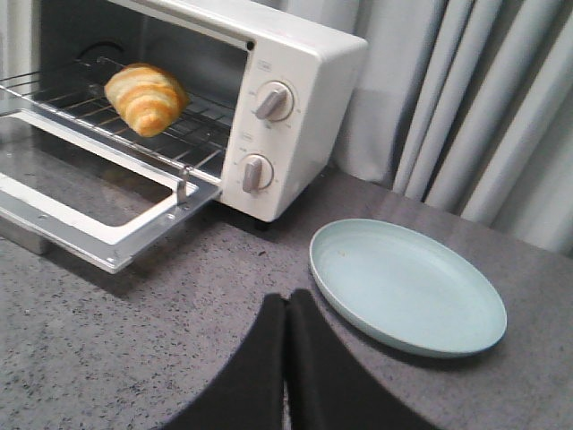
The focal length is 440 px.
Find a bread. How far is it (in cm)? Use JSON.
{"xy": [146, 94], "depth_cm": 44.8}
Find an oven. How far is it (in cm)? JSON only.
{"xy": [94, 188], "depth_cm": 47.2}
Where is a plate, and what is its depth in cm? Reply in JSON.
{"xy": [400, 286], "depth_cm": 45.6}
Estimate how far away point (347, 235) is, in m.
0.502
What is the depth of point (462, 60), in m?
0.592
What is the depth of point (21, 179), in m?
0.453
